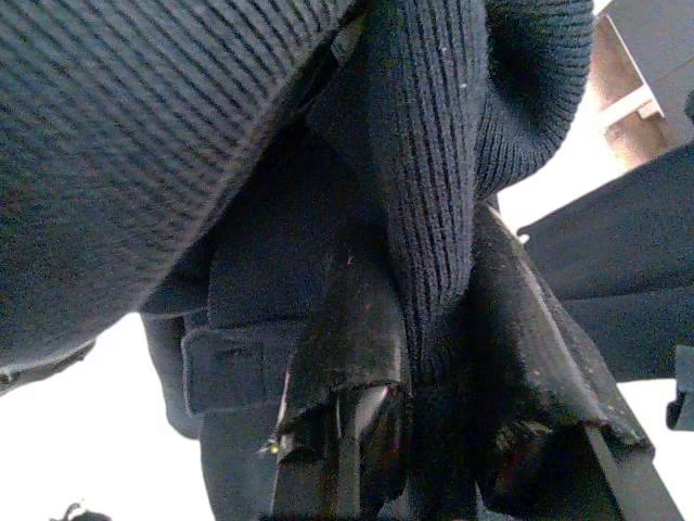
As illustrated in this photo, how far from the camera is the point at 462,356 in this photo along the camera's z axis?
0.065 metres

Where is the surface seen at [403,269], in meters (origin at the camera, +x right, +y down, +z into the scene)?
(0.008, 0.002, 0.064)

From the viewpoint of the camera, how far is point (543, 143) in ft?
0.252

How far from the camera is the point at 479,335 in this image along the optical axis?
6.2cm

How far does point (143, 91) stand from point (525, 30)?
5.6 centimetres

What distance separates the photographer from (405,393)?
5.5 cm

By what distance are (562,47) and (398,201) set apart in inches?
1.40

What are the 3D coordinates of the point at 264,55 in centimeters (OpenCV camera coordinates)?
(-1.1, -2.7, 5.8)

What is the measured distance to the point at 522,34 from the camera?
0.220 ft

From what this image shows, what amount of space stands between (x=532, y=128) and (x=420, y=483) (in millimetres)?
61

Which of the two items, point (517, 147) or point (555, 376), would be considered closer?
point (555, 376)

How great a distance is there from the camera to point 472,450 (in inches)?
2.41

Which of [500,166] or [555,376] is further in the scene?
[500,166]

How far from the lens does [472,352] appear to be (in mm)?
63

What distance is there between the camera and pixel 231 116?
0.060 metres

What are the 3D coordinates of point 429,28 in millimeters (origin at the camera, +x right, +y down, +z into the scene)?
(10, -30, 56)

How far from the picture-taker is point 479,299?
6.4 centimetres

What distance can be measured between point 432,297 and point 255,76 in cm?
4.0

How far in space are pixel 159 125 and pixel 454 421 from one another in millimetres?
58
